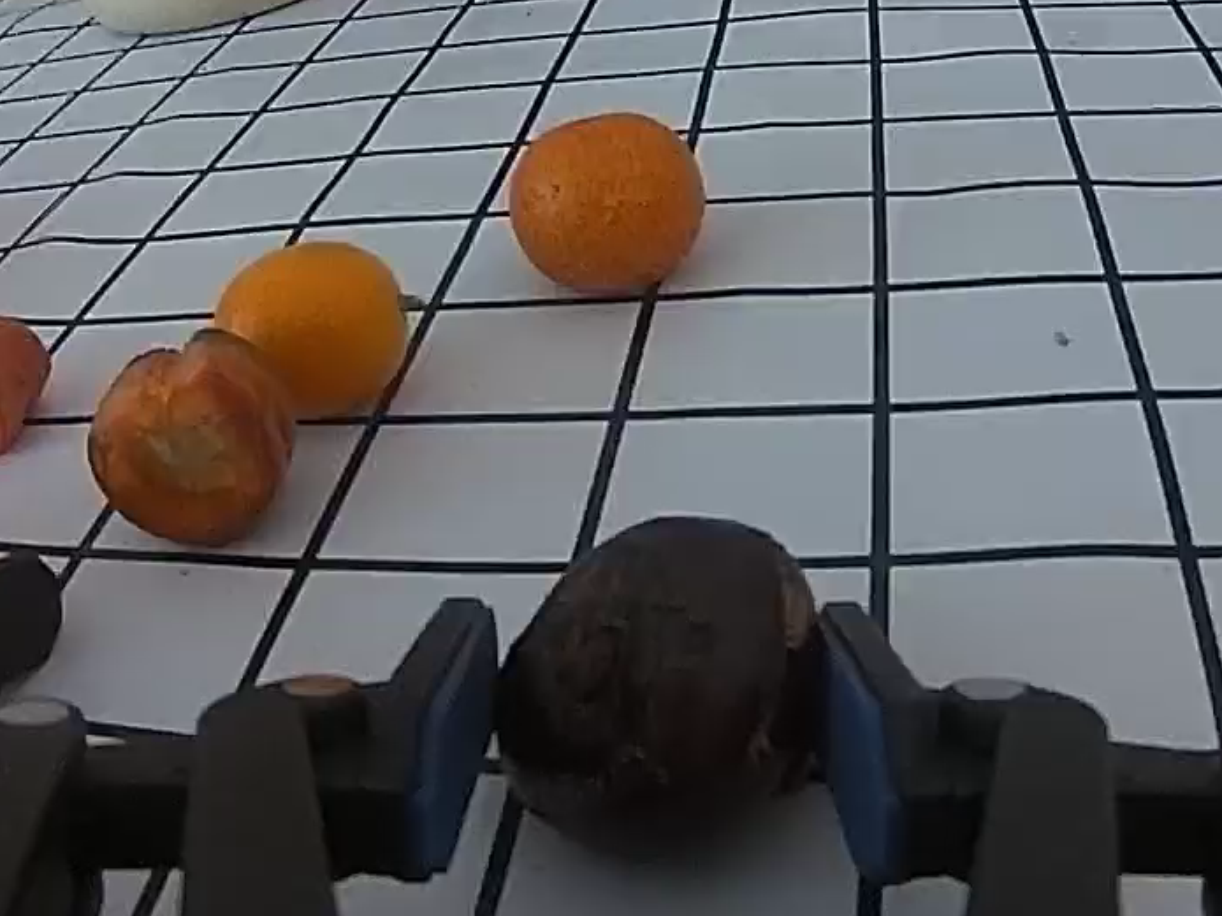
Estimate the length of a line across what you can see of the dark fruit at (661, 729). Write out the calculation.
Actual span ≈ 3.6 cm
Edge pixels: (661, 517), (661, 853)
Span in the image = 853 - 517 = 336 px
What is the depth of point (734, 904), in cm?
14.6
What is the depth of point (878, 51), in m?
0.368
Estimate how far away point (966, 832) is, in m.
0.094
